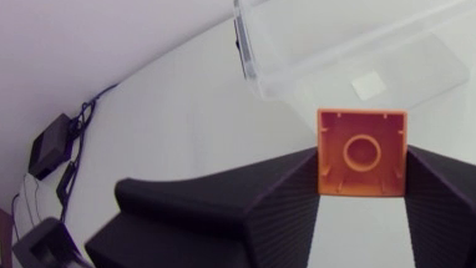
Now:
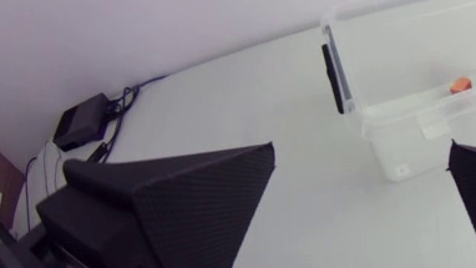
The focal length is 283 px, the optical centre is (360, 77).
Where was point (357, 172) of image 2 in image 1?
[295, 145]
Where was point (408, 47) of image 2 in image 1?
[331, 10]
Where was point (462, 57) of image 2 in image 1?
[394, 13]
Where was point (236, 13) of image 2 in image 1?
[170, 8]
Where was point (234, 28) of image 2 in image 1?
[171, 23]
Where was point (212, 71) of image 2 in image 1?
[157, 71]
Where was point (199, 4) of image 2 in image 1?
[135, 6]
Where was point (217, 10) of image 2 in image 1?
[152, 9]
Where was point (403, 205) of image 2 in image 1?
hidden
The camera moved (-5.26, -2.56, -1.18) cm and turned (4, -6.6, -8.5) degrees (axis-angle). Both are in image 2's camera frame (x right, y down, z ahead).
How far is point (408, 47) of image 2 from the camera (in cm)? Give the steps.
Same point in image 1: (331, 10)
Lens distortion: small
Corrected for the turn = (331, 10) rotated by (-4, 6.6, 8.5) degrees = (372, 30)
Parallax in x = 372 − 408 = -36 px
Pixels from centre = 372 − 360 = 12 px
Depth = (focal length × move right − pixels from centre × move ahead) / parallax = (283 × (-5.26) − 12 × (-1.18)) / (-36) = (-1488.58 − (-14.16)) / (-36) = -1474.42 / (-36) = 41.0 cm
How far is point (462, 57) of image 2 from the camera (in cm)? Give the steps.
Same point in image 1: (394, 13)
Lens distortion: too large to triangulate
Depth by eye ≈ 44.0 cm
